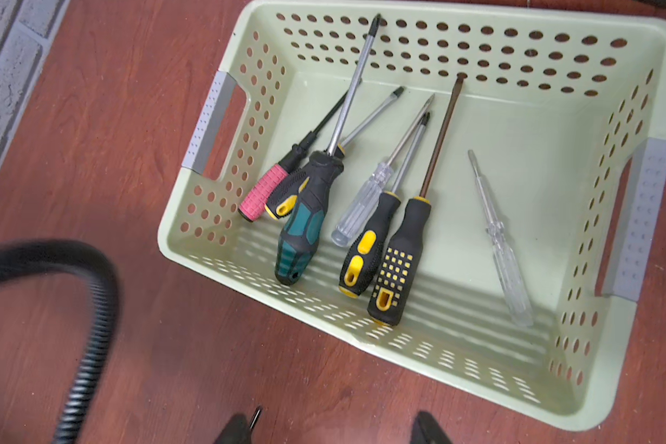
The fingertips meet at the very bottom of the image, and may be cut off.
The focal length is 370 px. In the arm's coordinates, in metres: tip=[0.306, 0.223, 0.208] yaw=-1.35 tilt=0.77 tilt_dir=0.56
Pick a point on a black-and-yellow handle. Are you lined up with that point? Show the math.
Black-and-yellow handle: pixel (363, 258)
Where the gripper would land if lowered vertically: (419, 368)
Gap right in the picture ~ -0.037 m
Gap up in the picture ~ 0.076 m
Picture right, in the arm's axes = (cos(yaw), sin(yaw)) = (cos(-1.35), sin(-1.35)) = (0.219, -0.976)
Picture up, in the arm's axes = (-sin(yaw), cos(yaw)) = (0.976, 0.219)
Move = gap right * picture right + gap up * picture up = -0.037 * (0.219, -0.976) + 0.076 * (0.976, 0.219) = (0.066, 0.053) m
Goal = tip + move = (0.306, 0.223) + (0.066, 0.053) = (0.372, 0.276) m
Distance to move = sqrt(0.066**2 + 0.053**2) = 0.085 m
Lined up (within 0.02 m)? 0.085 >= 0.02, so no
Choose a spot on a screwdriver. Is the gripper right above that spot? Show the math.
Screwdriver: pixel (402, 254)
Where the gripper would land if lowered vertically: (419, 368)
Gap right in the picture ~ -0.006 m
Gap up in the picture ~ 0.077 m
Picture right, in the arm's axes = (cos(yaw), sin(yaw)) = (cos(-1.35), sin(-1.35)) = (0.219, -0.976)
Picture up, in the arm's axes = (-sin(yaw), cos(yaw)) = (0.976, 0.219)
Move = gap right * picture right + gap up * picture up = -0.006 * (0.219, -0.976) + 0.077 * (0.976, 0.219) = (0.074, 0.023) m
Goal = tip + move = (0.306, 0.223) + (0.074, 0.023) = (0.380, 0.246) m
Distance to move = sqrt(0.074**2 + 0.023**2) = 0.077 m
Lined up (within 0.02 m)? 0.077 >= 0.02, so no
